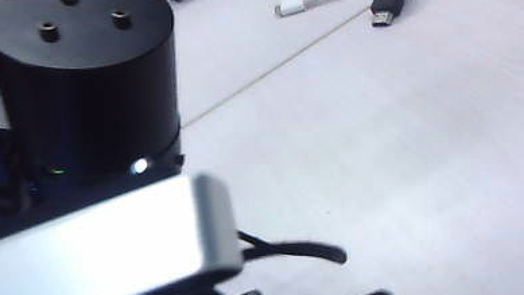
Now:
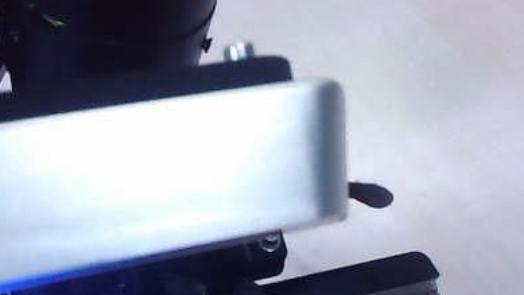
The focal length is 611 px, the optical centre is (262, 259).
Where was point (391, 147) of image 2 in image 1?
[393, 227]
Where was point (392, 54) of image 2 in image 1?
[388, 144]
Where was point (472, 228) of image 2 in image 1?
[473, 292]
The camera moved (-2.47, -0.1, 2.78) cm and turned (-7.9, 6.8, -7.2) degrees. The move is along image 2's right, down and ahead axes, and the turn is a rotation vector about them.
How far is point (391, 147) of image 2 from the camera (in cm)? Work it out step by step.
Same point in image 1: (393, 227)
Lens distortion: small
With the camera's turn undone = (393, 227) rotated by (7.9, -6.8, 7.2) degrees = (328, 155)
Shift in x = 328 − 391 = -63 px
Pixels from centre = 328 − 262 = 66 px
Depth = (focal length × move right − pixels from centre × move ahead) / shift = (611 × (-2.47) − 66 × 2.78) / (-63) = (-1509.17 − 183.48) / (-63) = -1692.65 / (-63) = 26.9 cm
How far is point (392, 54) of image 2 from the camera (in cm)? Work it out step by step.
Same point in image 1: (388, 144)
Lens distortion: small
With the camera's turn undone = (388, 144) rotated by (7.9, -6.8, 7.2) degrees = (336, 70)
Shift in x = 336 − 392 = -56 px
Pixels from centre = 336 − 262 = 74 px
Depth = (focal length × move right − pixels from centre × move ahead) / shift = (611 × (-2.47) − 74 × 2.78) / (-56) = (-1509.17 − 205.72) / (-56) = -1714.89 / (-56) = 30.6 cm
